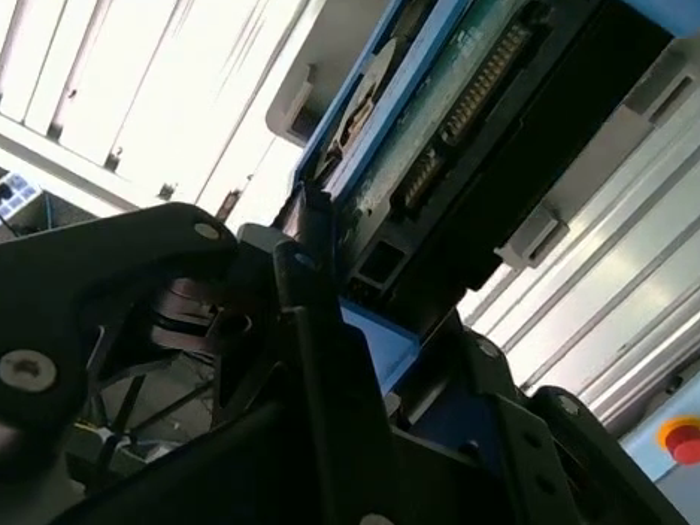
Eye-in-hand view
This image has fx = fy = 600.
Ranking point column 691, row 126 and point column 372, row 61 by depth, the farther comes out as point column 691, row 126.
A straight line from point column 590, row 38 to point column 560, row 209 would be 0.314 meters long.
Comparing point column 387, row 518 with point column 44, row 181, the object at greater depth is point column 44, row 181.
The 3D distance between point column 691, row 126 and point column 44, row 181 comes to 0.423 meters.
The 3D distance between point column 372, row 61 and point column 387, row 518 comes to 0.163 meters.
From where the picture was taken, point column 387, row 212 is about 0.120 meters away.
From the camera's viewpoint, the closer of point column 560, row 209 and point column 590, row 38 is point column 590, row 38.
